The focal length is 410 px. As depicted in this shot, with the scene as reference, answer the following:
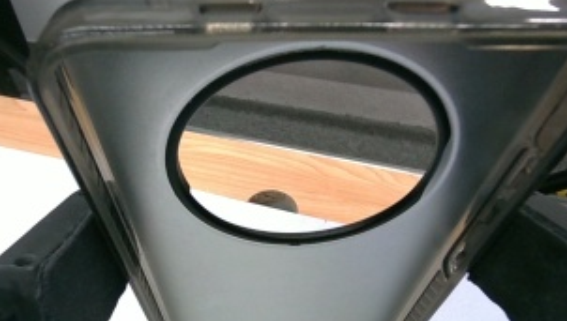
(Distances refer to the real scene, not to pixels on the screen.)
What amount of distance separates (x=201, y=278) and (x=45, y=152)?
41.1 cm

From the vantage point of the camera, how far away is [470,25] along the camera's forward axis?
50 mm

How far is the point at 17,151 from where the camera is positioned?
1.329 feet

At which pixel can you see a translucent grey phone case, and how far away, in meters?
(306, 258), 0.084 meters

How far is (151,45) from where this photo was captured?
0.049 metres

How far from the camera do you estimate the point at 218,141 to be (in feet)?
1.492

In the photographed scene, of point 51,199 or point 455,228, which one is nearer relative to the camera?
point 455,228

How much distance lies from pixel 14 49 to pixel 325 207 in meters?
1.436

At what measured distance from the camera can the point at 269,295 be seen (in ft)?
0.308

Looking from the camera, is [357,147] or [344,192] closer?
[344,192]

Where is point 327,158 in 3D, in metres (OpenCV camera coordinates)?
(0.047, -0.002, 0.441)

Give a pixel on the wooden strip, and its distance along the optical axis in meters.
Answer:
(306,168), 0.426 meters

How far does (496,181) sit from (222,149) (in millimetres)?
389

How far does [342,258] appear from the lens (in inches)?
3.34

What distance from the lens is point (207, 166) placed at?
42.1 cm

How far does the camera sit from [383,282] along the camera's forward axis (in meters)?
0.092

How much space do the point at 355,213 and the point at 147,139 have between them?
1.103 ft

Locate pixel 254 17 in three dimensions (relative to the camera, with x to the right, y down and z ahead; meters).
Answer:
(-0.003, -0.017, 0.048)

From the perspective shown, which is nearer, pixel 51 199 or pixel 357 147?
pixel 51 199
